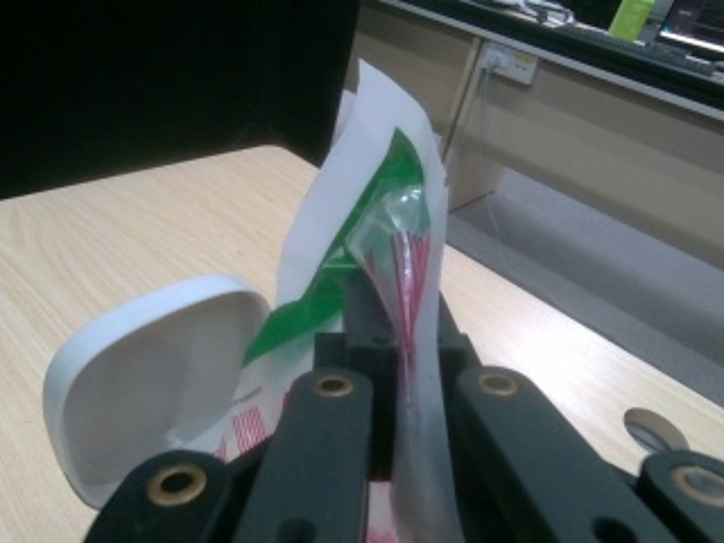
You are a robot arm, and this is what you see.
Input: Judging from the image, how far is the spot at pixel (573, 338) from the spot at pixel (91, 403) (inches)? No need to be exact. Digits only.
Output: 17
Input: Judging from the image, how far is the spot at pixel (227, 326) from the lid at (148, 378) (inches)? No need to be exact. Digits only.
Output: 1
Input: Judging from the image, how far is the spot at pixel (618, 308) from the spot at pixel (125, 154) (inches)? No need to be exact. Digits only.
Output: 65
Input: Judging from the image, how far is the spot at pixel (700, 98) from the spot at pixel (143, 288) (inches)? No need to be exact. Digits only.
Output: 46
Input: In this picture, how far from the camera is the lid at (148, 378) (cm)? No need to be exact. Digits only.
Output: 15
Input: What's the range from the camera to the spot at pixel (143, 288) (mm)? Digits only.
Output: 399
